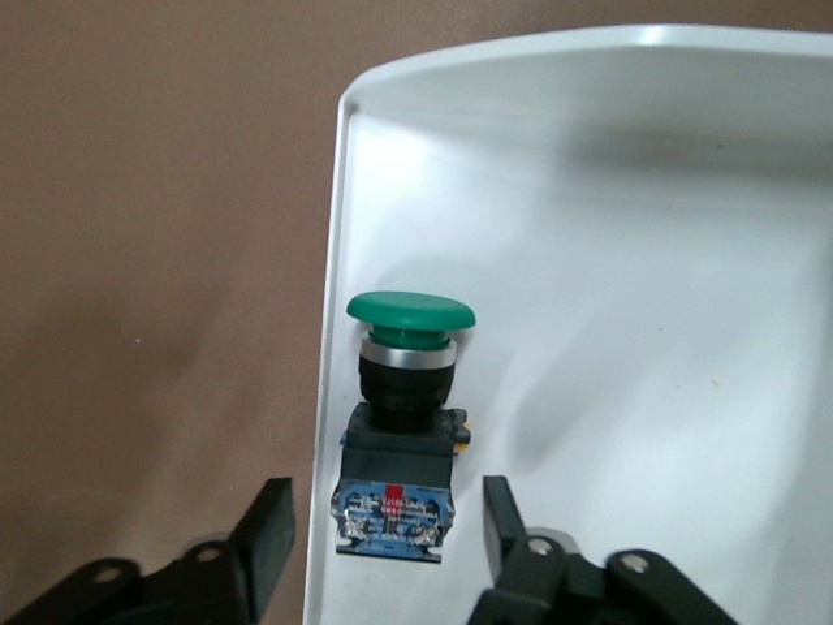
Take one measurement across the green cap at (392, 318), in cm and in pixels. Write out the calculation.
Physical size ~ 3.8 cm
Opposite edges: (349, 314), (469, 326)
Apparent size = sqrt((469 - 349)**2 + (326 - 314)**2) = 121 px
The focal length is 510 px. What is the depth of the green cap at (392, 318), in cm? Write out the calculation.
Depth = focal length * physical size / apparent size = 510 * 3.8 / 121 = 16.0 cm
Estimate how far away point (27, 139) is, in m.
0.248
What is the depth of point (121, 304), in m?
0.256
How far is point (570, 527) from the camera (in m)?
0.198
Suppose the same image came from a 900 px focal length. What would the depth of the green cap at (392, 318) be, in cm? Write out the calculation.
Depth = focal length * physical size / apparent size = 900 * 3.8 / 121 = 28.3 cm
